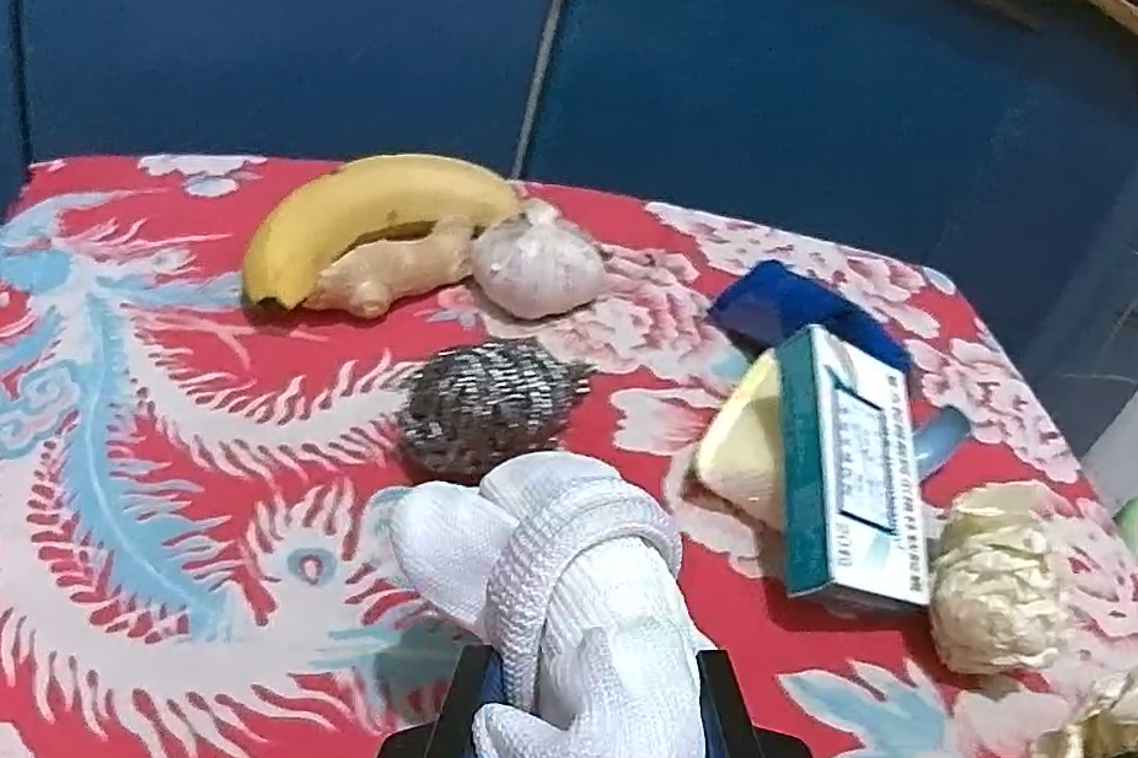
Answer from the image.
Input: Which sits further from the lens, the garlic bulb located at (533, 262) or the box? Reply in plain English.
Output: Looks like the garlic bulb.
Input: Ignore everything else; how wide is the garlic bulb located at (533, 262)? Reply in plain English.
Output: roughly 4.8 centimeters
